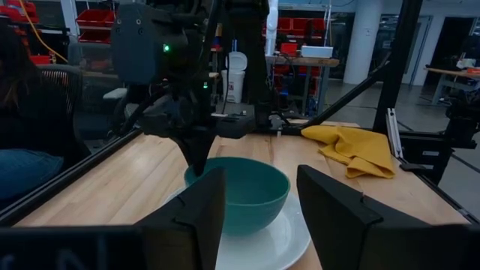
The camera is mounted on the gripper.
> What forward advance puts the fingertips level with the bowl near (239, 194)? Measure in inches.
9.9 inches more.
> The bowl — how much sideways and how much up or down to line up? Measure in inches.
Correction is 0.6 inches to the left and 6.7 inches down.
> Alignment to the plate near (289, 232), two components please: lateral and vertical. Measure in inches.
Needs 2.3 inches to the right and 7.8 inches down to point at the plate.
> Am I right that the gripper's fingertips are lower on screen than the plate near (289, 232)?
No.
